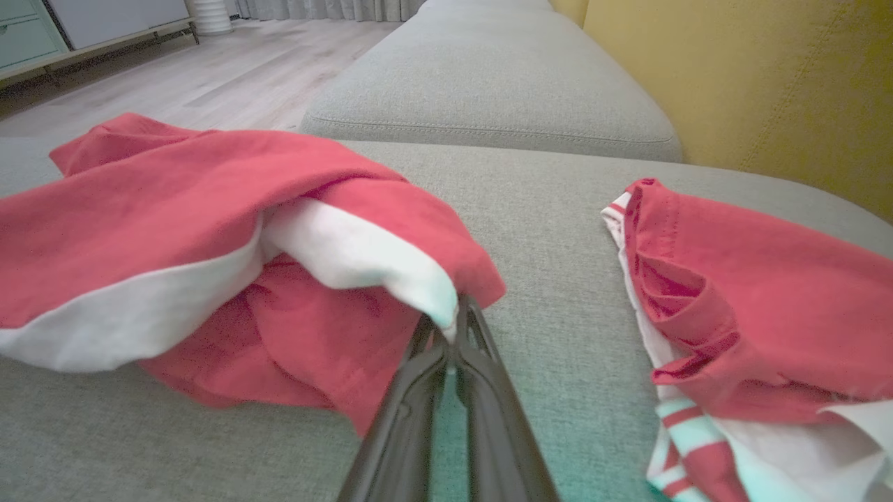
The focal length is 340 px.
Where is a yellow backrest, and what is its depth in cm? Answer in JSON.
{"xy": [764, 72], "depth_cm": 37.5}
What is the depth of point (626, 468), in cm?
11.6
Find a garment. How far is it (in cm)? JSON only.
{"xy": [231, 256], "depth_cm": 9.4}
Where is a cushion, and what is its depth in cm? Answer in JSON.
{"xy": [109, 440], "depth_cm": 11.5}
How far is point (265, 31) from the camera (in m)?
2.603
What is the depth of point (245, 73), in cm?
175.7
